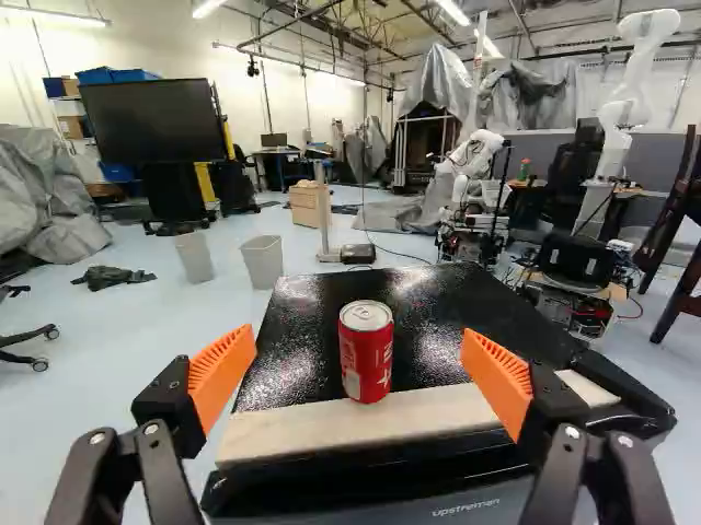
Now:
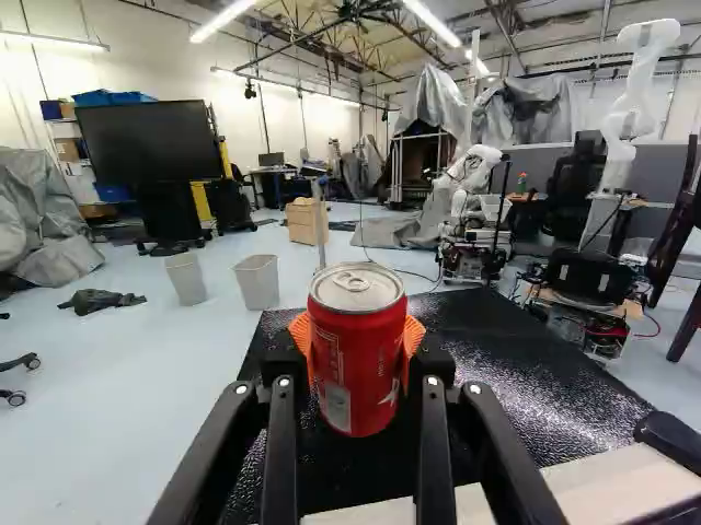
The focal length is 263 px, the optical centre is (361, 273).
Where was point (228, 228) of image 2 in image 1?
[232, 209]
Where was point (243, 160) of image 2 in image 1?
[246, 140]
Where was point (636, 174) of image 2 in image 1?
[632, 163]
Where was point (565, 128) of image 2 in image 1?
[571, 114]
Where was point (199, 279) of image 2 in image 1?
[207, 258]
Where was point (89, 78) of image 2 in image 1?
[91, 54]
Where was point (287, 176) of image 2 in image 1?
[290, 158]
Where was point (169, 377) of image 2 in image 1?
[182, 347]
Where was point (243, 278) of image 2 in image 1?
[249, 257]
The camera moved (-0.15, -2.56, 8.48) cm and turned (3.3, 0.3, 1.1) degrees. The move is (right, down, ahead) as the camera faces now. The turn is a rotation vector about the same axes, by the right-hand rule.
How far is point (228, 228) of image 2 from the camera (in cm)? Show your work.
Same point in image 1: (232, 209)
Lens distortion: small
Corrected for the turn = (232, 209) rotated by (-3.3, -0.3, -1.1) degrees = (231, 227)
Shift in x = 231 − 228 = 3 px, too small to triangulate
Depth ≈ 458.7 cm
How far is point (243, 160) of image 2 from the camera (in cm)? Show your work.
Same point in image 1: (246, 140)
Lens distortion: small
Corrected for the turn = (246, 140) rotated by (-3.3, -0.3, -1.1) degrees = (245, 160)
Shift in x = 245 − 243 = 2 px, too small to triangulate
Depth ≈ 635.1 cm
